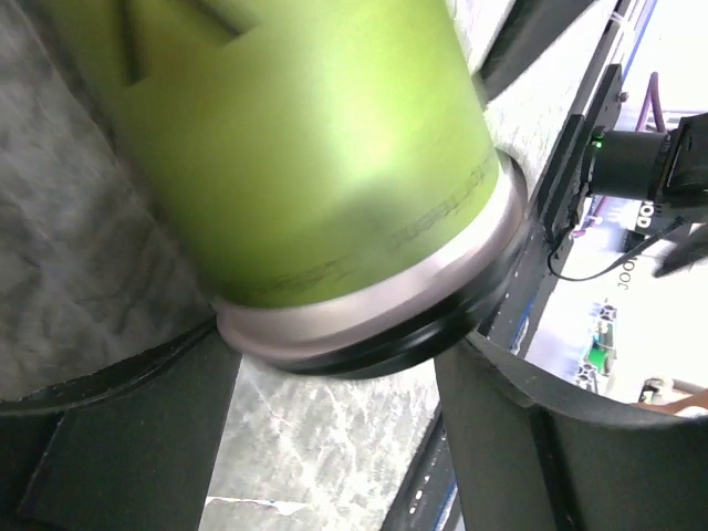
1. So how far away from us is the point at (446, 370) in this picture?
13 centimetres
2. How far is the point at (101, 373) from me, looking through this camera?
9 centimetres
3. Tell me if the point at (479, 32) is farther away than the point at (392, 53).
Yes
